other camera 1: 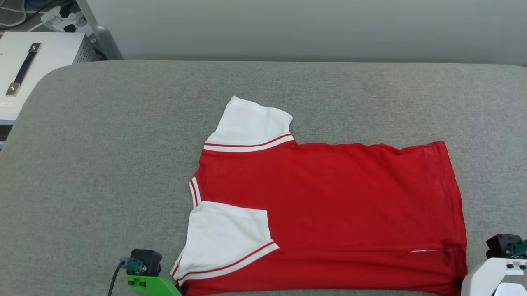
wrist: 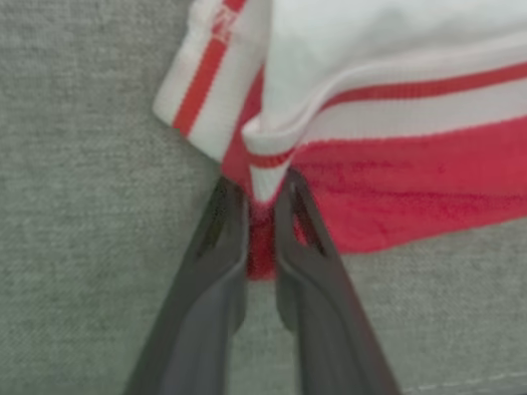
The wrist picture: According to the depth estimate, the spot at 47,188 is 10.0 cm from the camera.
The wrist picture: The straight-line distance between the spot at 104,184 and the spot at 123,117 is 1.5 cm.
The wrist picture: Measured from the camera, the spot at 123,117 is 9.8 cm away.
